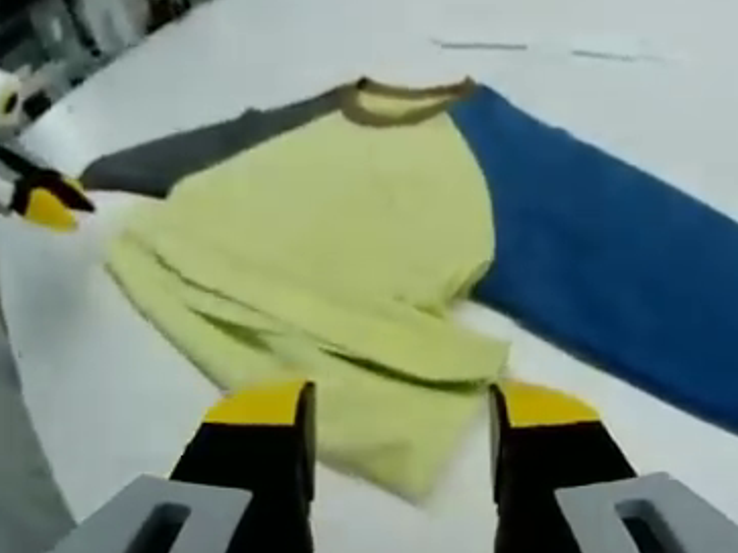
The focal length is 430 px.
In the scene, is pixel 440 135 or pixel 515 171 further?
pixel 440 135

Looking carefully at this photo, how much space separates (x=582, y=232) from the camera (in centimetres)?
22.1

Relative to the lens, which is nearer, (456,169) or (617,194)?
(617,194)

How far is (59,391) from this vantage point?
0.277m

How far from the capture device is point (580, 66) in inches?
13.12

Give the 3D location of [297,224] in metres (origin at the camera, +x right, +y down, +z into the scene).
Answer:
(-0.051, -0.036, 0.305)

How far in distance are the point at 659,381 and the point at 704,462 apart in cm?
4.5

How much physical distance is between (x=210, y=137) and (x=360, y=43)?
244mm

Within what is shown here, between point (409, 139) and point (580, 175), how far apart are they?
0.140 m

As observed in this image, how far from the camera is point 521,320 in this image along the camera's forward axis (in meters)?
0.207

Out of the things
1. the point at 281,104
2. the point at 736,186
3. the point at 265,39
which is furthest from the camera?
the point at 265,39

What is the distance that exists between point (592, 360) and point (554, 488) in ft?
0.434

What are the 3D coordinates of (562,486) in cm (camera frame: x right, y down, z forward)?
(3.3, 4.0, 6.6)

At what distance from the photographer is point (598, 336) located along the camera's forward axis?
182 millimetres

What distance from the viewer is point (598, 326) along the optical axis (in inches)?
7.28

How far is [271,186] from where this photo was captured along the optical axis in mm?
350

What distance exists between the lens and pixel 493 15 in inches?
18.57

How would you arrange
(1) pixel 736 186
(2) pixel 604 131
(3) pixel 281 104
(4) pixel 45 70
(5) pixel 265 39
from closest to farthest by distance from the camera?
(1) pixel 736 186 → (2) pixel 604 131 → (3) pixel 281 104 → (5) pixel 265 39 → (4) pixel 45 70

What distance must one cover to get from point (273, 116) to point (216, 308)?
0.259 m

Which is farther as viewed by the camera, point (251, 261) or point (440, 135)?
point (440, 135)

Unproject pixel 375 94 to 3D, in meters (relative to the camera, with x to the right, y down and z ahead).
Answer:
(0.005, -0.179, 0.400)

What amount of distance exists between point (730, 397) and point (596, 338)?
7.4cm

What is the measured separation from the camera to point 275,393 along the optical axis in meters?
0.102
